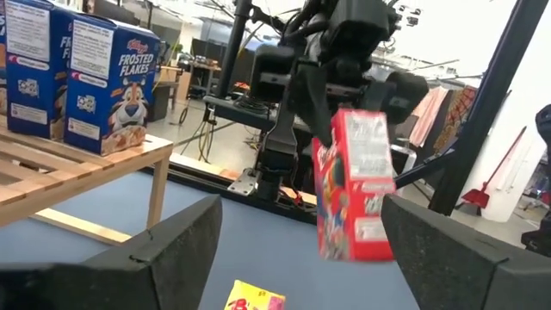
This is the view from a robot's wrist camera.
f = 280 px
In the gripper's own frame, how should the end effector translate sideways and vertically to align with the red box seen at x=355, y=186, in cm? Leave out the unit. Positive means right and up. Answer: (4.7, -3.6)
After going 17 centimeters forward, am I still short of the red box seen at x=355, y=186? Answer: Nope.
